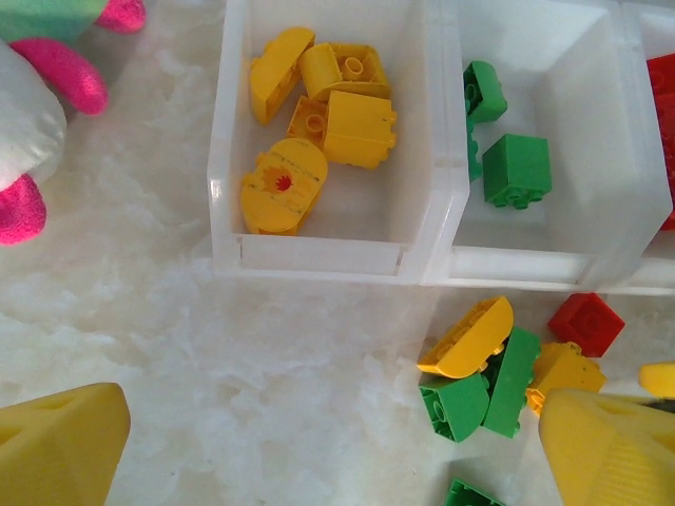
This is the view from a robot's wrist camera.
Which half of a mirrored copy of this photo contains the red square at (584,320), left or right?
Left.

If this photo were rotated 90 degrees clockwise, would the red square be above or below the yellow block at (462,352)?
Below.

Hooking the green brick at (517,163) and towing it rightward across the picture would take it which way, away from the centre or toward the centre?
Away from the centre.

